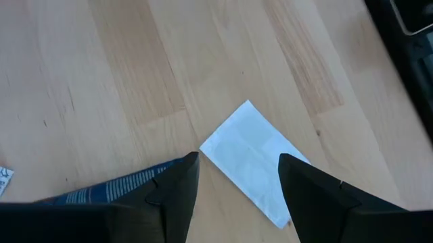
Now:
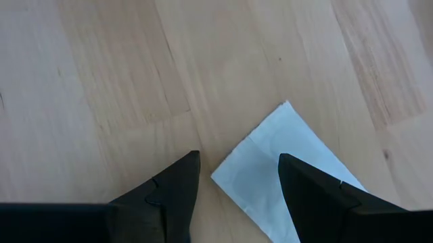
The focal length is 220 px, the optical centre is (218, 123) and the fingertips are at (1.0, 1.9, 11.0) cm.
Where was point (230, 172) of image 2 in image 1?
[212, 146]
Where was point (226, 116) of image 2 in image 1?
[208, 111]
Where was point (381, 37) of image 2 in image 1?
[310, 57]
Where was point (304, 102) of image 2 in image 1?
[259, 100]
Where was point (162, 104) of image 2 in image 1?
[168, 104]
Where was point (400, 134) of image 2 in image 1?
[327, 119]
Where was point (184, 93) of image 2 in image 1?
[181, 99]
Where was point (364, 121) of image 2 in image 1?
[301, 111]
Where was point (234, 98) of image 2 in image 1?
[213, 100]
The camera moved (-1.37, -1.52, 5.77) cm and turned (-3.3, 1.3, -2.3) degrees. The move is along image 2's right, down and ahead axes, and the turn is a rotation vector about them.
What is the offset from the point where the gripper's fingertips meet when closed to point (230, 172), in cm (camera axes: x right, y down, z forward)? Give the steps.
In image 1: (212, 146)
Lens distortion: small
With the camera's turn undone = (212, 146) rotated by (3.3, -1.3, 2.3) degrees = (206, 133)
Parallax in y = 133 - 172 = -39 px
Pixels from centre = 133 - 123 = 10 px
Depth = (focal length * move down - pixels from centre * move ahead) / parallax = (220 * (-1.52) - 10 * 5.77) / (-39) = (-334.4 - 57.7) / (-39) = -392.1 / (-39) = 10.1 cm
Right of the camera = (x - centre x) * depth / focal length = (230 - 218) * 10.1 / 220 = 0.6 cm
Down from the camera = (y - centre y) * depth / focal length = (172 - 123) * 10.1 / 220 = 2.2 cm
Offset = (right, down, depth) - fingertips = (0.6, 2.2, 10.1) - (1.0, 1.9, 11.0) = (-0.4, 0.3, -0.9) cm
Would the fingertips close on that exact spot? yes
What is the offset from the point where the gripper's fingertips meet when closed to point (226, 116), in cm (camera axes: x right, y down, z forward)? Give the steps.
In image 1: (208, 111)
Lens distortion: small
With the camera's turn undone = (208, 111) rotated by (3.3, -1.3, 2.3) degrees = (204, 98)
Parallax in x = 204 - 226 = -22 px
Pixels from centre = 204 - 218 = -14 px
Depth = (focal length * move right - pixels from centre * move ahead) / parallax = (220 * (-1.37) - (-14) * 5.77) / (-22) = (-301.4 - (-80.78)) / (-22) = -220.62 / (-22) = 10.0 cm
Right of the camera = (x - centre x) * depth / focal length = (226 - 218) * 10.0 / 220 = 0.4 cm
Down from the camera = (y - centre y) * depth / focal length = (116 - 123) * 10.0 / 220 = -0.3 cm
Offset = (right, down, depth) - fingertips = (0.4, -0.3, 10.0) - (1.0, 1.9, 11.0) = (-0.6, -2.2, -1.0) cm
Would the fingertips close on that exact spot? no
